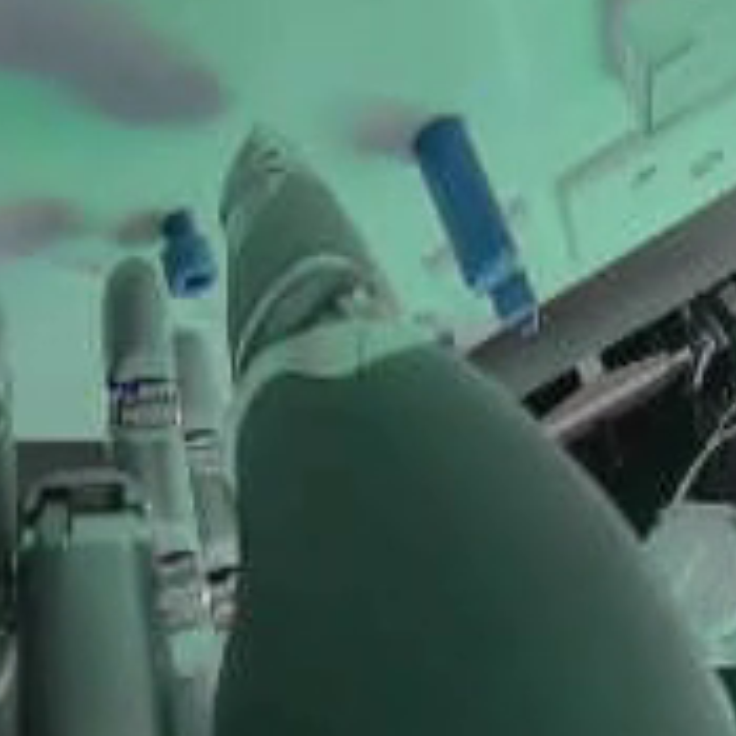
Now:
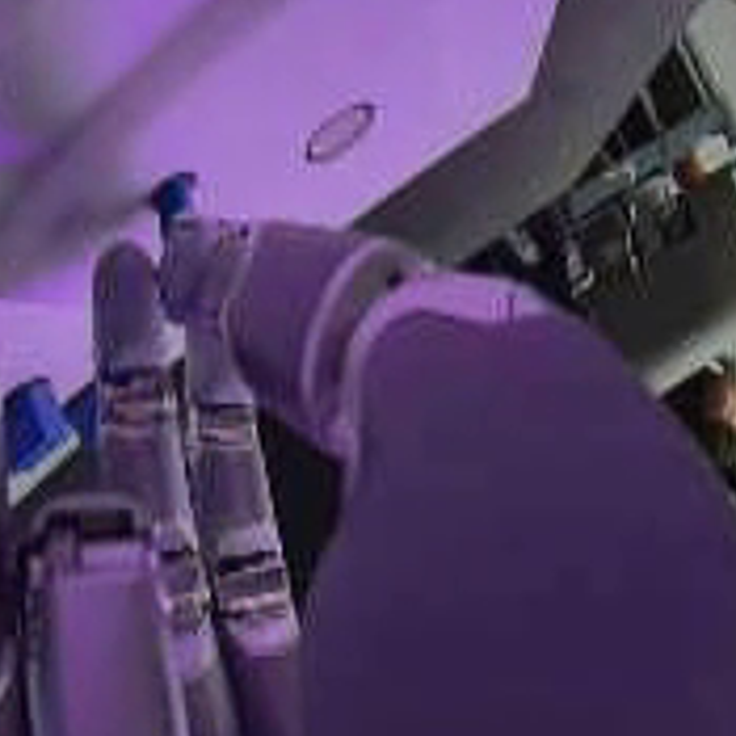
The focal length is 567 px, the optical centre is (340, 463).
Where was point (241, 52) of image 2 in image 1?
[700, 119]
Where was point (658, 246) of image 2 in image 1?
out of view
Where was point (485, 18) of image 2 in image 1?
out of view
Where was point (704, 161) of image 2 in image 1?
out of view
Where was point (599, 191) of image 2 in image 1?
out of view
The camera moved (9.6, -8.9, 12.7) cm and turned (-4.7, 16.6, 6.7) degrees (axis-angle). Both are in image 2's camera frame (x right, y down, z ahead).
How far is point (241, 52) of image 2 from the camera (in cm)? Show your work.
Same point in image 1: (700, 119)
Lens distortion: too large to triangulate
Depth by eye ≈ 9.3 cm
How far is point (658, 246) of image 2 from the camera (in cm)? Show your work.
Same point in image 1: out of view, so can't triangulate
Depth by eye ≈ 131.9 cm
